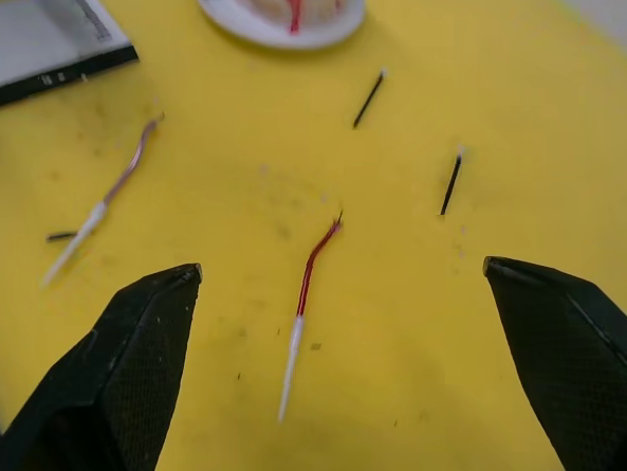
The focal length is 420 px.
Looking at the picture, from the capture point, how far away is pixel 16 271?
0.562 feet

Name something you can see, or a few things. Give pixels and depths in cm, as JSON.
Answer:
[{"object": "reddish candle", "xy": [305, 286], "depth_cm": 19.3}]

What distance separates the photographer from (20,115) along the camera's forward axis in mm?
203

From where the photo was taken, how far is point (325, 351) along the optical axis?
0.18 metres

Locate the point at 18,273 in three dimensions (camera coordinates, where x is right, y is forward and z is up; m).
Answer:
(-0.124, 0.171, -0.016)

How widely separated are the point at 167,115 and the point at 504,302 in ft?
0.62

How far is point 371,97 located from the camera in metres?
0.25

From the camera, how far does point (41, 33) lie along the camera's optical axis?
217 mm

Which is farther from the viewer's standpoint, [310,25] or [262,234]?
[310,25]

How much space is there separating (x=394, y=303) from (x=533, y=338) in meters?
0.11

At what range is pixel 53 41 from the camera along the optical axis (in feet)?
0.71

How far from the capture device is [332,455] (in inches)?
6.51

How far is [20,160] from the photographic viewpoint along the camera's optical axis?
0.19 meters

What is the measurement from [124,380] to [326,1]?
0.26 meters

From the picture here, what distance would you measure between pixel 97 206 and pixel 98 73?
8.5 centimetres

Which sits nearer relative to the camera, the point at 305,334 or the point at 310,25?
the point at 305,334

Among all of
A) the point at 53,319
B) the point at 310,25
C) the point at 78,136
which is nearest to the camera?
the point at 53,319

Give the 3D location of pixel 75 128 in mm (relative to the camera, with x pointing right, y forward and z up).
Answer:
(-120, 205, 54)
